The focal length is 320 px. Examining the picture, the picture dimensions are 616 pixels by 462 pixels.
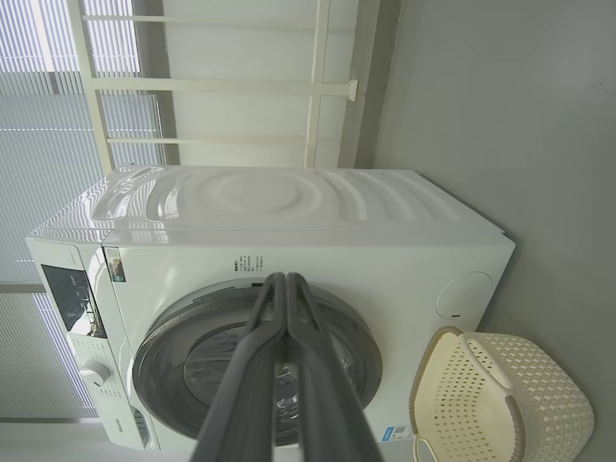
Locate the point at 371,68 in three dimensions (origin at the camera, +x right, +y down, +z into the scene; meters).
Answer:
(0.202, -0.523, 1.031)

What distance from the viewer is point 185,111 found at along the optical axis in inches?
42.60

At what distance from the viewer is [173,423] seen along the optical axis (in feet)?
1.807

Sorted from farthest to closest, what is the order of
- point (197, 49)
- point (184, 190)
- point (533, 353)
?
1. point (197, 49)
2. point (184, 190)
3. point (533, 353)

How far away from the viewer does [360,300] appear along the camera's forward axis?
1.771ft

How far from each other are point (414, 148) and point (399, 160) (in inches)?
3.37

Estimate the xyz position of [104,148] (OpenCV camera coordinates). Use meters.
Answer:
(-0.733, -0.298, 1.058)

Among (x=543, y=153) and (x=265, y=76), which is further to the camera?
(x=265, y=76)

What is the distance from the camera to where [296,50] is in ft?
3.518

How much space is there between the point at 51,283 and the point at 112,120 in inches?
34.46

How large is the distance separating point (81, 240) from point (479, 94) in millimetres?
771

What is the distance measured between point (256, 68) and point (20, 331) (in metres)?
1.861

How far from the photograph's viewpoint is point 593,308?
0.442 metres

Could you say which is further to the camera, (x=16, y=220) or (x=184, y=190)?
(x=16, y=220)

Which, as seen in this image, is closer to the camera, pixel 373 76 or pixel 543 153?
pixel 543 153

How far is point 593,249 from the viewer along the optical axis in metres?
0.442

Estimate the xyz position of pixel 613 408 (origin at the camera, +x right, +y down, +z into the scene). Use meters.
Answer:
(0.382, 0.223, 0.412)

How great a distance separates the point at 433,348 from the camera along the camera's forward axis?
578 mm

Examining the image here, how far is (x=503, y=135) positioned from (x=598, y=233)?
0.243m

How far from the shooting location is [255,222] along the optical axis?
0.520 m

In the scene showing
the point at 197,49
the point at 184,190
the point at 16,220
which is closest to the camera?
the point at 184,190

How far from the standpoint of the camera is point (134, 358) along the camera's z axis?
537 mm

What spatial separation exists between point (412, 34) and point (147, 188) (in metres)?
0.854
